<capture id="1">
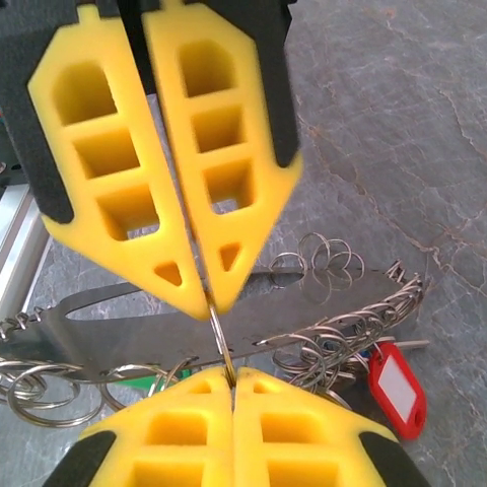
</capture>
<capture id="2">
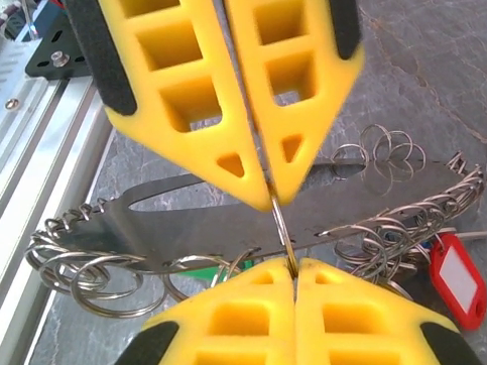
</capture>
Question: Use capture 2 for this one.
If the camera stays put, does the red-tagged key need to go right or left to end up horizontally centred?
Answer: left

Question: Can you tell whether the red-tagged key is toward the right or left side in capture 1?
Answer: right

